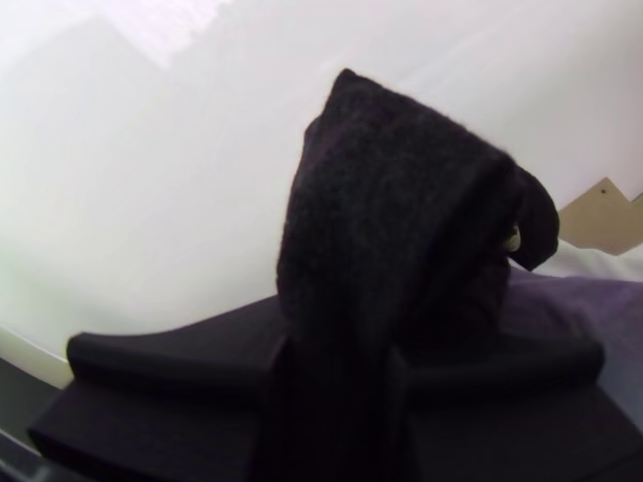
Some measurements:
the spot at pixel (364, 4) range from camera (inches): 13.2
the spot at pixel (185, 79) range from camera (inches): 15.2
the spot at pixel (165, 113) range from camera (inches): 16.3
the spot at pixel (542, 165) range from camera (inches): 20.3
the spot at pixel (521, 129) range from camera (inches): 18.2
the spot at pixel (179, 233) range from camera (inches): 22.7
